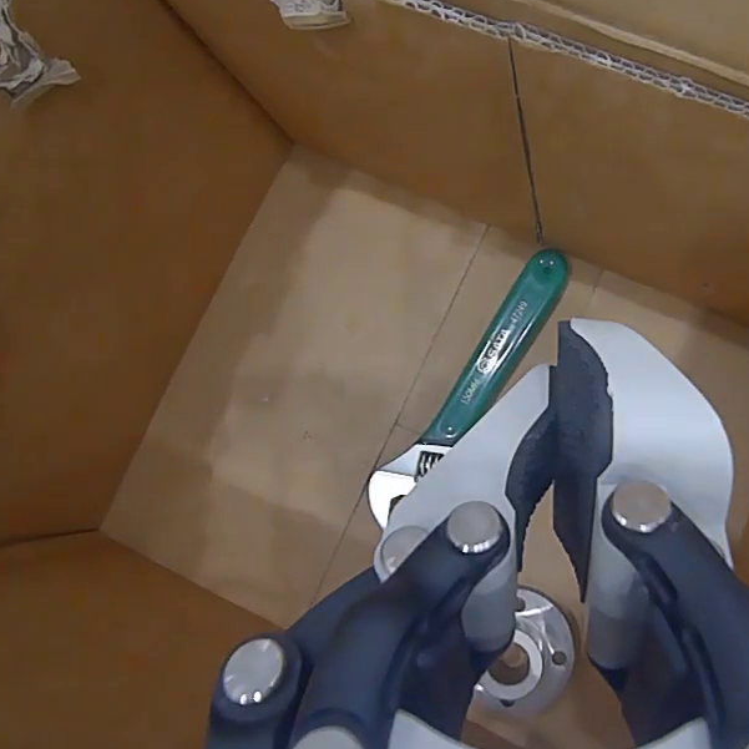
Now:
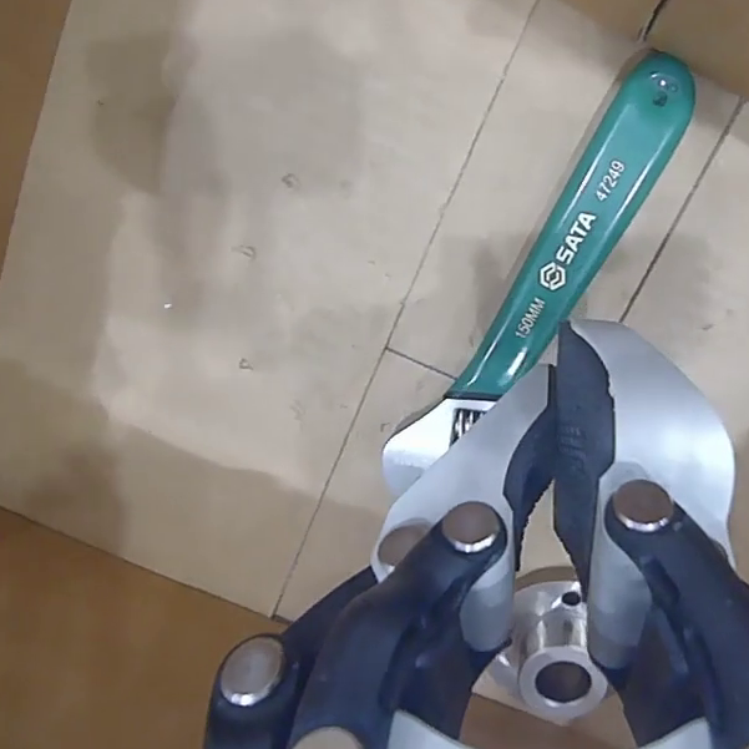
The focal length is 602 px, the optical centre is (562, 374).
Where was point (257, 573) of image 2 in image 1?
[289, 595]
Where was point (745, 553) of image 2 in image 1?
hidden
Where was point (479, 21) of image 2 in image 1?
[455, 239]
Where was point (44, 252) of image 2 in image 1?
[197, 370]
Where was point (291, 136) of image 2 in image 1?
[351, 301]
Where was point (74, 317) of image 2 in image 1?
[206, 409]
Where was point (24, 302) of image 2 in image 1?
[177, 401]
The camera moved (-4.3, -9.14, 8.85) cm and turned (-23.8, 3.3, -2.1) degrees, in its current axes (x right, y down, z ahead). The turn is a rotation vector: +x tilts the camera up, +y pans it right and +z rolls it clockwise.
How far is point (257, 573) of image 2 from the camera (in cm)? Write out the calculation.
Same point in image 1: (289, 595)
Lens distortion: small
Corrected for the turn = (289, 595) rotated by (23.8, -3.3, 2.1) degrees = (260, 328)
Disparity in y = 328 − 573 = -245 px
Pixels from centre = 328 − 374 = -46 px
Depth = (focal length × move down − pixels from centre × move ahead) / disparity = (602 × (-9.14) − (-46) × 8.85) / (-245) = (-5502.28 − (-407.1)) / (-245) = -5095.18 / (-245) = 20.8 cm
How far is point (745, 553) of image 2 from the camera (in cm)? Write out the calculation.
Same point in image 1: hidden, so can't triangulate
Depth ≈ 20.6 cm
